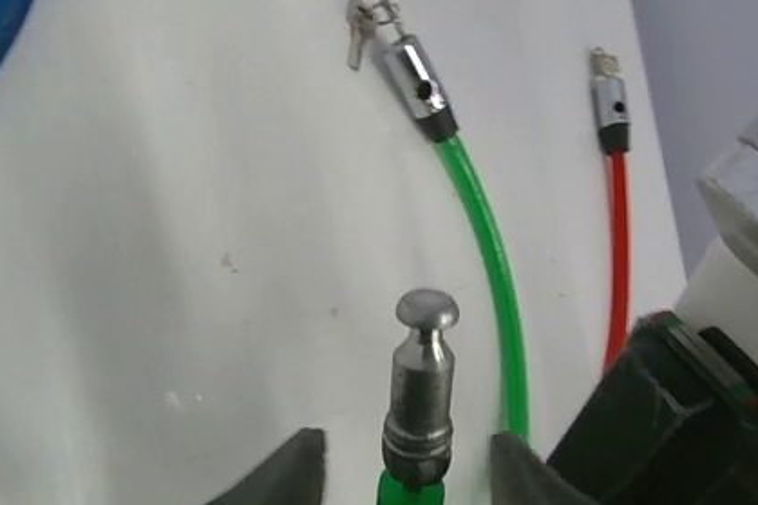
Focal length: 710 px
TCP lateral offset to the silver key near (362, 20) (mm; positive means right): -27
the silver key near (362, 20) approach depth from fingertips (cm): 29.8
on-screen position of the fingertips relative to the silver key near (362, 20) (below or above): below
